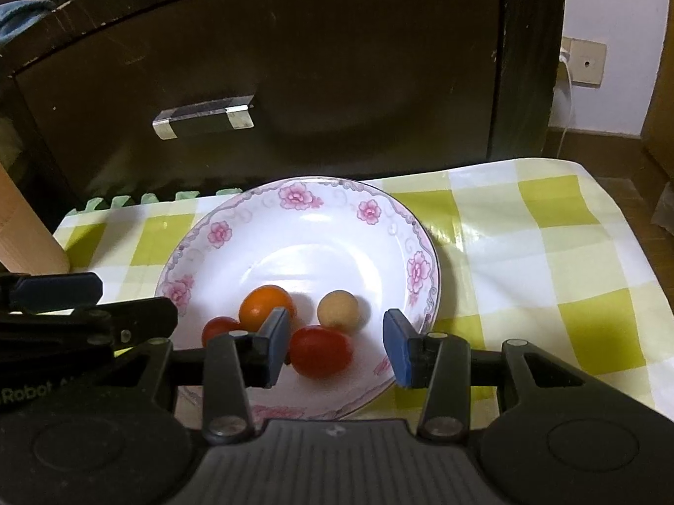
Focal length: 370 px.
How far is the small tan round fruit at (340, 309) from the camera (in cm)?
21.1
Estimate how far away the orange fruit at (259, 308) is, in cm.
22.5
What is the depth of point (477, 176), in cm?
28.0
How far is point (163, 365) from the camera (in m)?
0.075
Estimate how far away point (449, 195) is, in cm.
27.8
